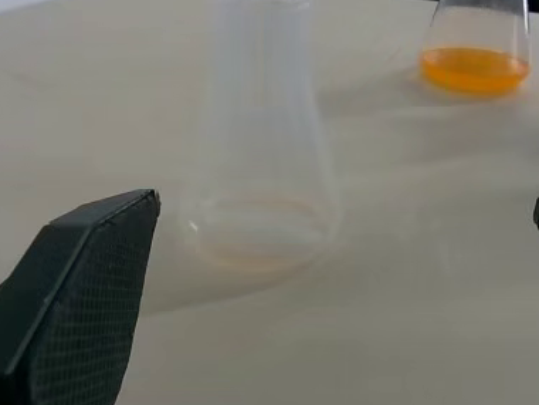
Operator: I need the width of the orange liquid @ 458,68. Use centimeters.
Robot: 3.4 centimeters.
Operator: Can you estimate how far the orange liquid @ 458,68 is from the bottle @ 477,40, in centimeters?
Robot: 2.6 centimeters.
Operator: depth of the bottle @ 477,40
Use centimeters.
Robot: 41.7 centimeters.
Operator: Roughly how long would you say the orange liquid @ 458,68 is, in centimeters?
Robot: 8.2 centimeters.
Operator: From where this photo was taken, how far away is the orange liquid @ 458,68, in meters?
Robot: 0.432 meters.
